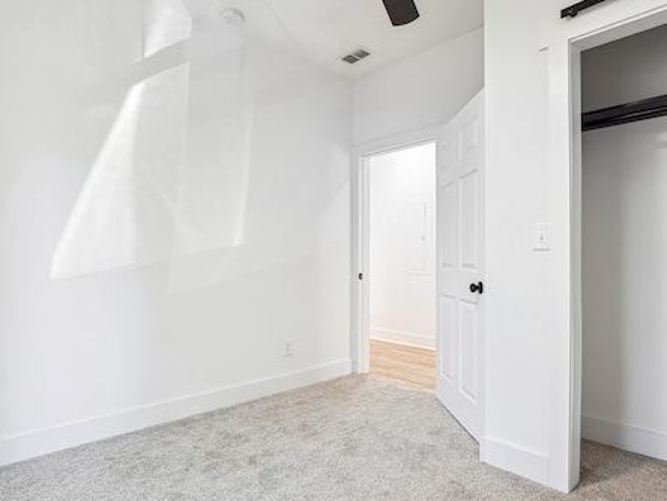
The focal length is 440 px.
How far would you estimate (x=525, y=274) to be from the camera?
6.73 feet

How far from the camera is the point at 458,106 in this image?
318cm

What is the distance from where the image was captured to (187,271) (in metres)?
2.98

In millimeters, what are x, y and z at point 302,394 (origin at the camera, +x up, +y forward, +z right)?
(-1112, 3339, -229)

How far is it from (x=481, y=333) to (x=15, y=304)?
8.21 ft

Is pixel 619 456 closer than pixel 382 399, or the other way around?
pixel 619 456

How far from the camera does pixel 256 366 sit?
3304 millimetres

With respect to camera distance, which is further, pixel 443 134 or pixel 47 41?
pixel 443 134

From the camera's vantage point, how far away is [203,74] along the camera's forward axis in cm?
308

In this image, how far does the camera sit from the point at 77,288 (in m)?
2.56

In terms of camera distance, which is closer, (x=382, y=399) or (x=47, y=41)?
(x=47, y=41)

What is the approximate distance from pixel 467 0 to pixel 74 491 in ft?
11.1

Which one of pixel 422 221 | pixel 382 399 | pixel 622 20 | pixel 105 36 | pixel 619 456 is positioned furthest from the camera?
pixel 422 221

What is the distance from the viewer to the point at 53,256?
2.49m

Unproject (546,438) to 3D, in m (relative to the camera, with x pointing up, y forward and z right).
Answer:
(-0.88, 1.95, 0.99)

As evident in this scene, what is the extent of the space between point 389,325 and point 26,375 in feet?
12.7

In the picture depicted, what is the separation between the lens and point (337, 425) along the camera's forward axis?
8.89ft

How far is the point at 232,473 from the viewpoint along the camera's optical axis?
212 centimetres

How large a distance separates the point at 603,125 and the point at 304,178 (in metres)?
2.19

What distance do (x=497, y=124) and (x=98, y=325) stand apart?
248 cm

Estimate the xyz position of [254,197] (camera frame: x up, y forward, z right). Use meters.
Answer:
(0.39, 3.35, -0.58)

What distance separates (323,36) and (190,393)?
2.67m

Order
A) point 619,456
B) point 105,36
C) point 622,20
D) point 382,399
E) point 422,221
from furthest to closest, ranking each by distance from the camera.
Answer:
point 422,221
point 382,399
point 105,36
point 619,456
point 622,20
